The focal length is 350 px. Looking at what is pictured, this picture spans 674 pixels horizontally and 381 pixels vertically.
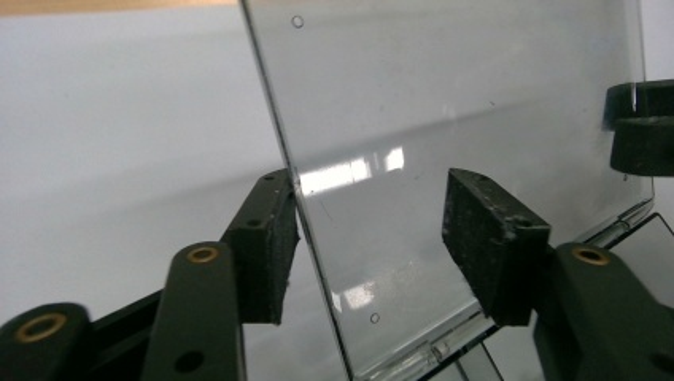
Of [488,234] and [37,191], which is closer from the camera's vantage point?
[488,234]

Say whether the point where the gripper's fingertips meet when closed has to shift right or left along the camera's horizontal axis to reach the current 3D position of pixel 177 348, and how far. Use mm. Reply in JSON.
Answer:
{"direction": "left", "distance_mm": 33}

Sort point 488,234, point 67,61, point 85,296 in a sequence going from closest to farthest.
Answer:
point 488,234 → point 85,296 → point 67,61

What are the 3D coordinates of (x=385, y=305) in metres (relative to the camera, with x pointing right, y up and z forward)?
(0.022, -0.053, 0.159)

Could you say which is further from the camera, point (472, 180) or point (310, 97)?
point (310, 97)

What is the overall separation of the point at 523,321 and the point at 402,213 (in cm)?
10.5

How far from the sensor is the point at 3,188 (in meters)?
0.138

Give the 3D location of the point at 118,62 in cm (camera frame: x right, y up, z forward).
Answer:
(-11.1, 6.5, 17.4)

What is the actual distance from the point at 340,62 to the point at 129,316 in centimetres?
15.0

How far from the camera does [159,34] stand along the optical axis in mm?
187

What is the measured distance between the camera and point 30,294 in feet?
0.416

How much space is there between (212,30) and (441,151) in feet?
0.491

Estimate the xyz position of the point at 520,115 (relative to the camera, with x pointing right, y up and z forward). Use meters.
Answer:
(0.119, 0.049, 0.224)

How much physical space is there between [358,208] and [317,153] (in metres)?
0.035

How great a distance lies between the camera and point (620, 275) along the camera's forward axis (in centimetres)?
6.3

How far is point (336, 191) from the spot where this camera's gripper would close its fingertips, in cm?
6.1

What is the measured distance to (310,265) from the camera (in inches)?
6.23

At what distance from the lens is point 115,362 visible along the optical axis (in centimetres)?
5.9

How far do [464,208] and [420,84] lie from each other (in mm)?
119

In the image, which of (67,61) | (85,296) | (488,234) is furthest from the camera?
(67,61)

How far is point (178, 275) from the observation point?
2.50 inches

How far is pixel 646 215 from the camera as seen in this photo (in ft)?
0.792

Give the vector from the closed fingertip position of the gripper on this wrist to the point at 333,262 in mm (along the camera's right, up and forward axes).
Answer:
(-12, -32, 49)

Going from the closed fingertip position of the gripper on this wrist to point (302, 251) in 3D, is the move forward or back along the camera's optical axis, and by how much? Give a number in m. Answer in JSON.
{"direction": "forward", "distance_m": 0.049}

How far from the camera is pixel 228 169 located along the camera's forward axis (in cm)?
16.7

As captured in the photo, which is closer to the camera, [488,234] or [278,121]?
[488,234]

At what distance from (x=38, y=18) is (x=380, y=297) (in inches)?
8.57
